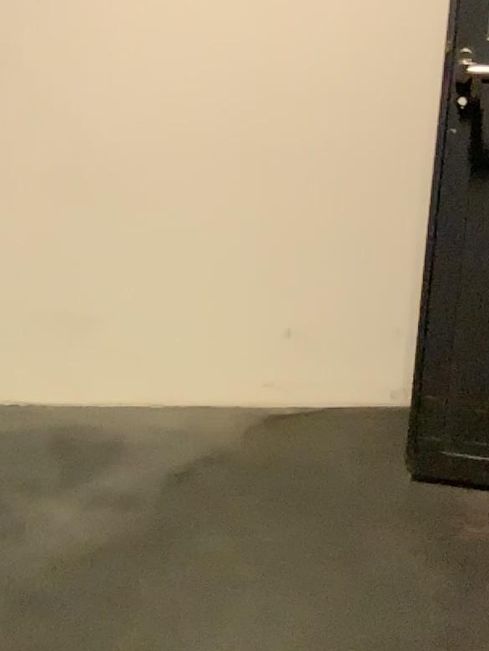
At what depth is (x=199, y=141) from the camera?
346 centimetres

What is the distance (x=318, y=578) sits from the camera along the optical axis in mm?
2857

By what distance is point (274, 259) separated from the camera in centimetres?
358

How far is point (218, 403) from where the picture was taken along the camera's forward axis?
12.1 ft

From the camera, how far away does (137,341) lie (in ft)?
12.0

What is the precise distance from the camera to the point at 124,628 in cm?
266

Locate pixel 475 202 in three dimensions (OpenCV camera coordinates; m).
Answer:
(0.51, -0.27, 3.04)

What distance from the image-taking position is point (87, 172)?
11.4ft

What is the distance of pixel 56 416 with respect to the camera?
11.9 feet

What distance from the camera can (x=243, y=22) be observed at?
11.0 feet
